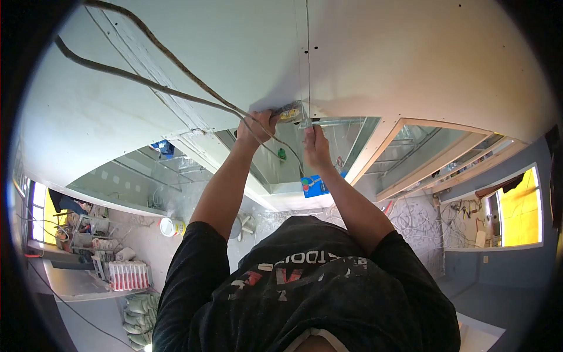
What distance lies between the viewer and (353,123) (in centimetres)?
104.6

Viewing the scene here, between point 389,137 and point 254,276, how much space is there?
2.272 feet

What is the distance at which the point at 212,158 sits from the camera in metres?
0.730

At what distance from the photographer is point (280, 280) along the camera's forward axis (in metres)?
0.235

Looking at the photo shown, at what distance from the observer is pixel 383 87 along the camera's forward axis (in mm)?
379

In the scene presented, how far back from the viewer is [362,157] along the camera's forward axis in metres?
0.864

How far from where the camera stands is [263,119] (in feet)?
1.424

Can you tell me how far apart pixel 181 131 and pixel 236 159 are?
0.298m

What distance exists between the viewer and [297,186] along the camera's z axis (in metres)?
1.586

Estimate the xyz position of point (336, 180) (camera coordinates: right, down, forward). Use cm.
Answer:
(11.4, -1.5, 44.1)

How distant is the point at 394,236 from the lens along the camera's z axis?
0.329 metres

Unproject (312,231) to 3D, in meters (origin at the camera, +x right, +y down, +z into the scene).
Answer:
(0.041, 0.087, 0.342)

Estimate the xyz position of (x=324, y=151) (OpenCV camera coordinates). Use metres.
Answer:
(0.085, -0.090, 0.449)

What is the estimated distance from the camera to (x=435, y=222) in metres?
2.466
